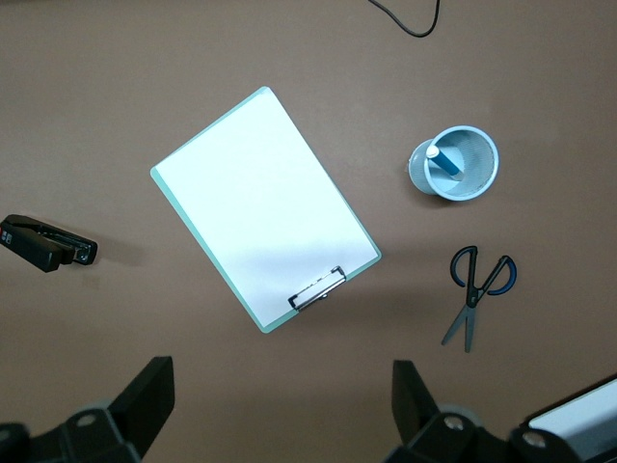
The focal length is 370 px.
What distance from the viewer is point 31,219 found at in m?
0.578

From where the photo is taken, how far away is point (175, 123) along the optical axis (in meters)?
0.557

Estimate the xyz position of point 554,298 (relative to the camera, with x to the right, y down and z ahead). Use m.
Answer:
(0.367, 0.098, 0.556)

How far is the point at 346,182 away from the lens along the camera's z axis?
55.5 cm

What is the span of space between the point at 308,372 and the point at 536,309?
0.363m

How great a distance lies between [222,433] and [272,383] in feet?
0.403

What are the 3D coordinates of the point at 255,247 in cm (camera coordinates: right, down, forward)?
(-8.3, 2.2, 56.9)

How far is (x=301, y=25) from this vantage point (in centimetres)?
53.4

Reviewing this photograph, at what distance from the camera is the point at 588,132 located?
1.738 feet

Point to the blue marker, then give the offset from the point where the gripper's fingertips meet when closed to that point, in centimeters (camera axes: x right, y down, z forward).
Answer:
[445, 164], offset (18.9, -15.0, 32.7)

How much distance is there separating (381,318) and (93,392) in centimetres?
48.7

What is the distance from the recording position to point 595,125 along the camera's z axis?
528mm

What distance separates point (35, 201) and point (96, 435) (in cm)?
61.9

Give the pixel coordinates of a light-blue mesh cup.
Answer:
[475, 164]

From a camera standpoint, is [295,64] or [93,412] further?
[295,64]

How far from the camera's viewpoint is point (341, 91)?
54.1cm

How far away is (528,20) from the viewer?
51.8 centimetres

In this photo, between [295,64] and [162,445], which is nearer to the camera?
[295,64]

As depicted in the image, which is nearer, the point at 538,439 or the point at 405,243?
the point at 538,439
